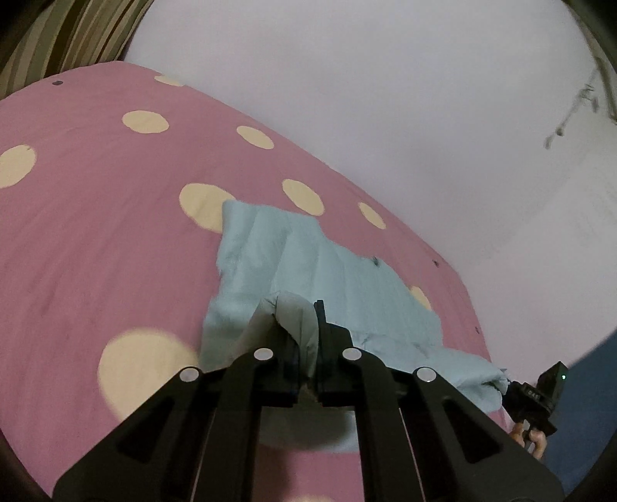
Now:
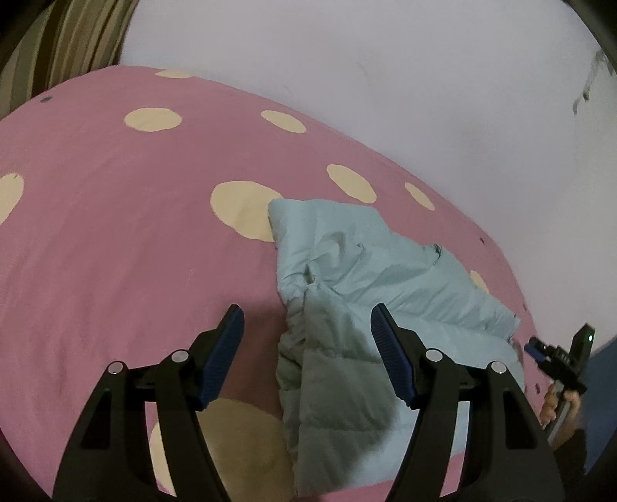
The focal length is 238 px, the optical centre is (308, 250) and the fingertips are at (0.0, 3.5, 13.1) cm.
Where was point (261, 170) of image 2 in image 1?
[225, 177]
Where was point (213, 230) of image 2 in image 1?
[176, 217]
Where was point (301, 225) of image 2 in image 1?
[244, 223]
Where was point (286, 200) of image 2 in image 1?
[237, 202]
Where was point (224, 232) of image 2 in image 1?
[184, 220]
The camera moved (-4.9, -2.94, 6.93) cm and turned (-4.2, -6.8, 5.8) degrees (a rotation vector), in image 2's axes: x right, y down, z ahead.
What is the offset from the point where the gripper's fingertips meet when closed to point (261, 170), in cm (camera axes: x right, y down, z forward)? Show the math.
In image 1: (225, 177)
Lens distortion: too large to triangulate
Estimated depth ≈ 33.9 cm
Right of the camera ≈ -7.1 cm
Down from the camera ≈ -12.0 cm
Offset = (right, down, depth) − fingertips = (-7.1, -12.0, 33.9) − (0.0, 3.5, 13.1) = (-7.1, -15.5, 20.8) cm
Would closing now pinch that exact spot? no
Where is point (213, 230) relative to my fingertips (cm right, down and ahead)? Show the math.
In image 1: (176, 217)
Lens distortion: too large to triangulate
Estimated depth ≈ 23.2 cm
Right of the camera ≈ -9.8 cm
Down from the camera ≈ -2.1 cm
Offset = (right, down, depth) − fingertips = (-9.8, -2.1, 23.2) − (0.0, 3.5, 13.1) = (-9.8, -5.6, 10.1) cm
Would closing now pinch that exact spot? no
